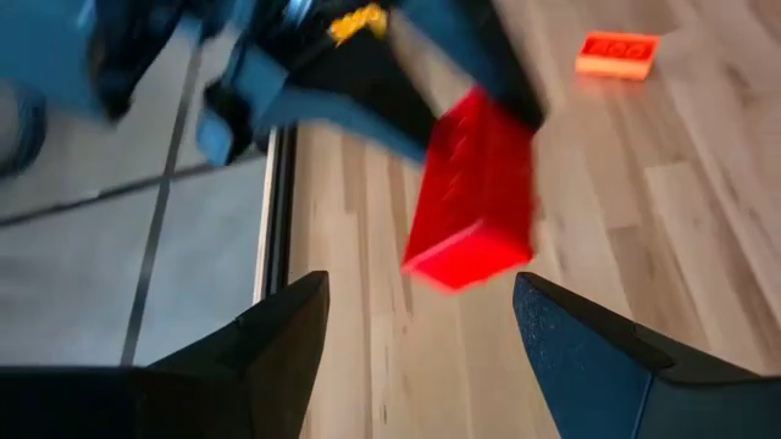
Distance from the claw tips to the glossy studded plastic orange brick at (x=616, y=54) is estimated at 38.6 centimeters.
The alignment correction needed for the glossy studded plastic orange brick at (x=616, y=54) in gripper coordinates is 20.5 centimeters right and 8.0 centimeters up.
